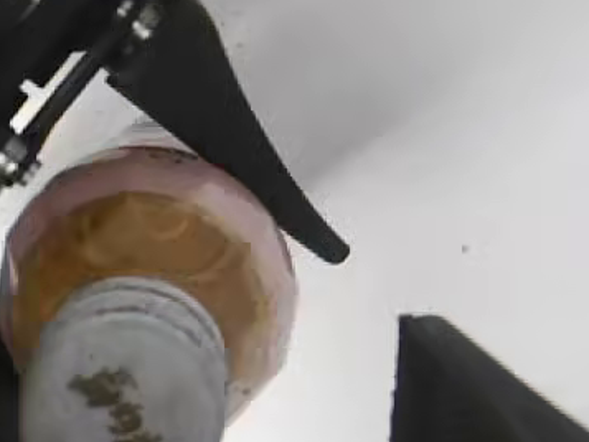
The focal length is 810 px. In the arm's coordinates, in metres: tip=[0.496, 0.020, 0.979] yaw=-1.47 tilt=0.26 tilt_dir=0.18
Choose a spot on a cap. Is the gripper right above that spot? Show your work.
Cap: at (124, 393)
Where the gripper would land: (194, 381)
Gap right in the image ≈ -0.010 m
Gap up in the image ≈ 0.002 m
Image right, in the arm's axes = (cos(yaw), sin(yaw)) = (cos(-1.47), sin(-1.47)) = (0.101, -0.995)
Image up, in the arm's axes = (-sin(yaw), cos(yaw)) = (0.995, 0.101)
Move = gap right × image right + gap up × image up = -0.010 × (0.101, -0.995) + 0.002 × (0.995, 0.101) = (0.001, 0.010) m
Target = tip + move = (0.496, 0.020) + (0.001, 0.010) = (0.497, 0.030) m
Distance to move = √(0.001² + 0.010²) = 0.010 m
Lined up (within 0.02 m)? 0.010 < 0.02, so yes
